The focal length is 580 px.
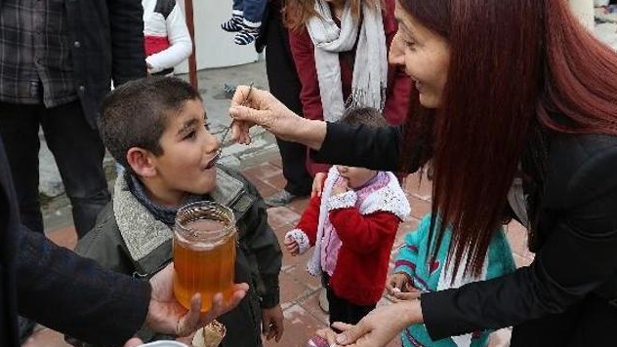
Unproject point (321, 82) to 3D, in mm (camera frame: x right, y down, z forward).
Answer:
(75, -514, 3254)

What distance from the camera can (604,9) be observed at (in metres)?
11.4

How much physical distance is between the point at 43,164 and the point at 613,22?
33.2ft

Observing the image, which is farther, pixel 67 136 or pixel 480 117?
pixel 67 136

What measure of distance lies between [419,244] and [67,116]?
172 centimetres

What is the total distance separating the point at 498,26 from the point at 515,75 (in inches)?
4.8

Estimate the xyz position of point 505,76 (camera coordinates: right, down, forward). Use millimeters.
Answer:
(457, -226, 1327)

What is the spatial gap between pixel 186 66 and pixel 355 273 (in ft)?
14.0

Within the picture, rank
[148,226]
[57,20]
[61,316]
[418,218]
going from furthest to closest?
[418,218] → [57,20] → [148,226] → [61,316]

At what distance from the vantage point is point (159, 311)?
1.52 meters

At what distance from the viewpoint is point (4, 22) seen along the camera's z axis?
8.05ft

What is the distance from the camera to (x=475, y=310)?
159 cm

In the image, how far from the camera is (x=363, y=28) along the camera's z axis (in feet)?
10.2

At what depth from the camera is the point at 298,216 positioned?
155 inches

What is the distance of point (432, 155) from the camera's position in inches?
71.9

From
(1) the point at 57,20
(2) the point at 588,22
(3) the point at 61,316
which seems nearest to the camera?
(3) the point at 61,316

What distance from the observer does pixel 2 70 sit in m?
2.52

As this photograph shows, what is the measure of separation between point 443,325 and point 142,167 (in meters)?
1.02

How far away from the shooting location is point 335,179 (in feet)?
7.91

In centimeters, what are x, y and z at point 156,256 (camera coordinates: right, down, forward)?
(-45, 25, 174)

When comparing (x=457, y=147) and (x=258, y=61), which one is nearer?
(x=457, y=147)

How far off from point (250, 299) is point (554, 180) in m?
1.05

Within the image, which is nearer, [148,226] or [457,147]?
[457,147]
